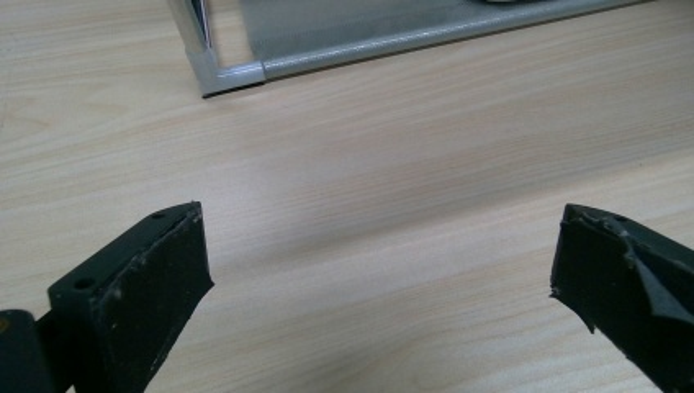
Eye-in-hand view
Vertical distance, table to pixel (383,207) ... 0 cm
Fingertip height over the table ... 5 cm
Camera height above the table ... 15 cm
